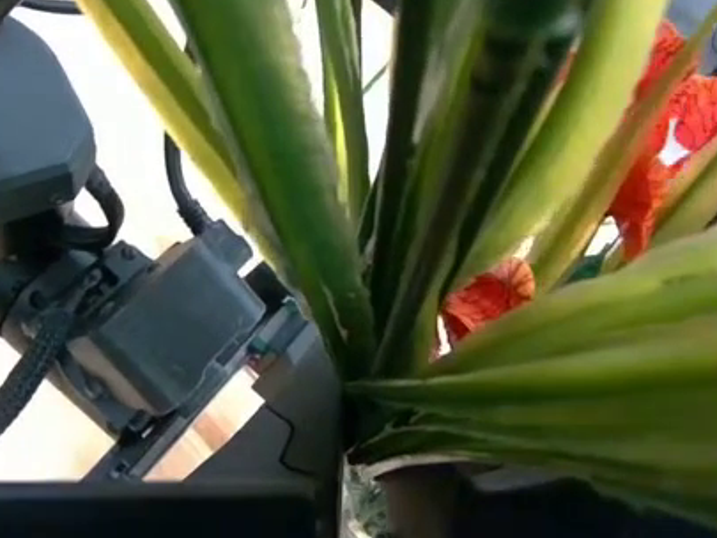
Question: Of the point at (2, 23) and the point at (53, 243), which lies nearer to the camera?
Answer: the point at (2, 23)

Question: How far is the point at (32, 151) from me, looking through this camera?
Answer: around 14.1 cm

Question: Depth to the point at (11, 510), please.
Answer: around 3.3 cm

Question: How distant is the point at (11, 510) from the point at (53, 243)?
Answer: around 17.7 cm

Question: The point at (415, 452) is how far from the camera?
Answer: around 7.2 cm

